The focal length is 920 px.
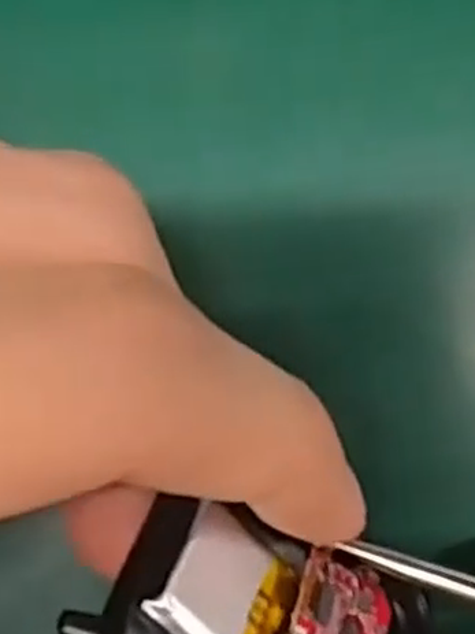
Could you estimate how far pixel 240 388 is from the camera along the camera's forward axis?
0.09 metres

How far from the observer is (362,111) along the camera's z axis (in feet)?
0.93

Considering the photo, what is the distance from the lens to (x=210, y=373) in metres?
0.08

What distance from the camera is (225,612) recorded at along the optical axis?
0.11 m
